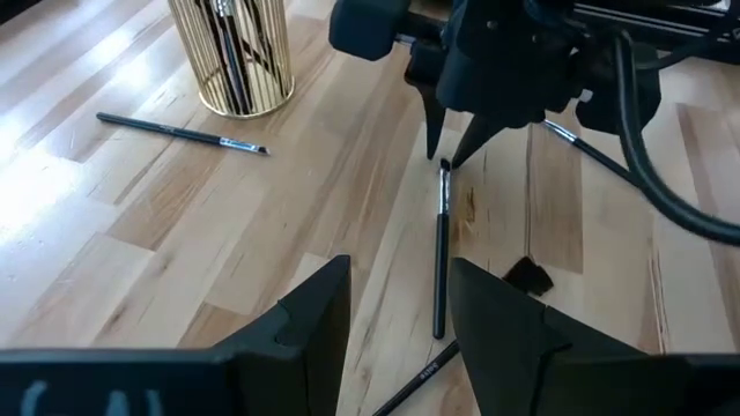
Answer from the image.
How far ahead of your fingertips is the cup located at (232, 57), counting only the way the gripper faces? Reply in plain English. Ignoring sideways offset, the cup located at (232, 57) is ahead of the fingertips along the gripper's pointing direction by 20cm.
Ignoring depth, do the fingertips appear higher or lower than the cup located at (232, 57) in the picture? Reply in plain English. The fingertips are lower in the picture.
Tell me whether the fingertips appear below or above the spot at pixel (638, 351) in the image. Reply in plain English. The fingertips appear above the spot at pixel (638, 351) in the image.
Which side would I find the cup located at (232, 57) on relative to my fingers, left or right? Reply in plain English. To center on the cup located at (232, 57), the arm must translate left.
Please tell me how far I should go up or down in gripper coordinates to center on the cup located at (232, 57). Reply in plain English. The up/down offset of the cup located at (232, 57) from the tool axis, in gripper coordinates, is 7cm up.
